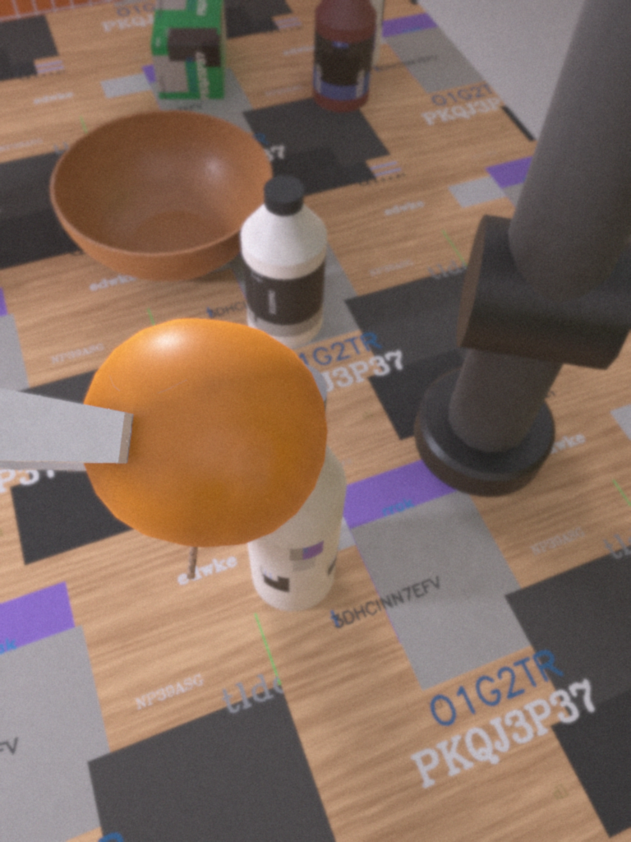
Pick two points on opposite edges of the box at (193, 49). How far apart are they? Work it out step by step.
True span ≈ 8.1 cm
Opposite edges: (151, 49), (225, 49)
Span in pixels = 225 - 151 = 74 px
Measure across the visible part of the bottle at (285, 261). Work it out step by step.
True span ≈ 6.4 cm
Opposite edges: (243, 261), (324, 261)
Span in pixels = 324 - 243 = 81 px
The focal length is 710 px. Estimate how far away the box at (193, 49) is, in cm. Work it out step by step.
Depth = focal length · true span / span in pixels = 710 · 8.1 / 74 = 77.7 cm
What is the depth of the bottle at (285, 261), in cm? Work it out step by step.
Depth = focal length · true span / span in pixels = 710 · 6.4 / 81 = 56.1 cm
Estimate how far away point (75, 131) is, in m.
0.781
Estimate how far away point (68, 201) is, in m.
0.647
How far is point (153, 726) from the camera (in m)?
0.461
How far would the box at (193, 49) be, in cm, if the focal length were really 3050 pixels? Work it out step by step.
Depth = focal length · true span / span in pixels = 3050 · 8.1 / 74 = 333.9 cm
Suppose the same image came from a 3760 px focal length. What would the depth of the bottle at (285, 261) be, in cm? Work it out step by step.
Depth = focal length · true span / span in pixels = 3760 · 6.4 / 81 = 297.1 cm
